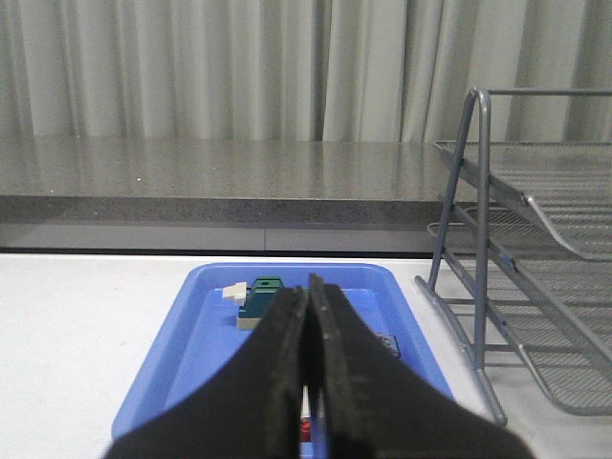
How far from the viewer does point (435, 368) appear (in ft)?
1.374

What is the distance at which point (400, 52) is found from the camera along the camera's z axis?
120.1 centimetres

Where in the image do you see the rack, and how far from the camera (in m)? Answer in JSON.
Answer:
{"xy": [522, 277], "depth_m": 0.383}

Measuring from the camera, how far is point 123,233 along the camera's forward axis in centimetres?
71.6

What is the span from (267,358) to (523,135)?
1411 millimetres

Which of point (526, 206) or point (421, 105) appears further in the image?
point (421, 105)

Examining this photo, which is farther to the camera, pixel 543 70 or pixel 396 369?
pixel 543 70

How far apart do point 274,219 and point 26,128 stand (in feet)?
2.862

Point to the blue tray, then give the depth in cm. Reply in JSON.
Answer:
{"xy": [172, 362], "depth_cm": 44.6}

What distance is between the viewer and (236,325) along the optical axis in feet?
1.735

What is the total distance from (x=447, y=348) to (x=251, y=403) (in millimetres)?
479

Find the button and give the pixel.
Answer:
(306, 427)

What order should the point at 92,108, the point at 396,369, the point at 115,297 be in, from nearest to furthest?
the point at 396,369 < the point at 115,297 < the point at 92,108

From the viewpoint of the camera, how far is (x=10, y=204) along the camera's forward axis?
69.1 cm

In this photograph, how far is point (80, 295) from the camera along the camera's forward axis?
59.1 cm

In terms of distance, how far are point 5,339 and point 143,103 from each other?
808 mm

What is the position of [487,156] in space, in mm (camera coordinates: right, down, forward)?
(165, -48, 430)

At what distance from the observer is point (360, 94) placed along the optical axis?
123.5 cm

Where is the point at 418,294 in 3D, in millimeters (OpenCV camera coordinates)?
(148, 114, 623)

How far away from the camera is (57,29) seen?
1179 mm
